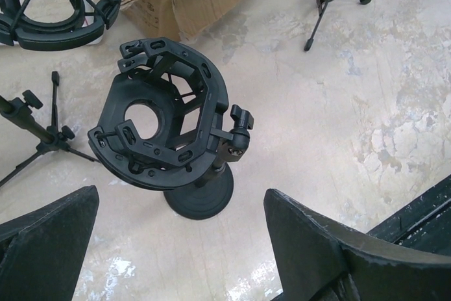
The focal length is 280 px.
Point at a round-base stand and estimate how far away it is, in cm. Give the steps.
Location: (197, 203)
Endpoints: (174, 210), (234, 183)
Size in the image = sqrt((234 - 174)**2 + (210 - 183)**2) = 66 px
Physical size ~ 10.2 cm
Depth = focal length * physical size / size in the image = 280 * 10.2 / 66 = 43.3 cm
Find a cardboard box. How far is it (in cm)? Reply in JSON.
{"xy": [172, 10], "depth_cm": 37.2}
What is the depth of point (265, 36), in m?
0.52
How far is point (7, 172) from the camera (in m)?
0.41
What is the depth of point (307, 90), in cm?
50.4
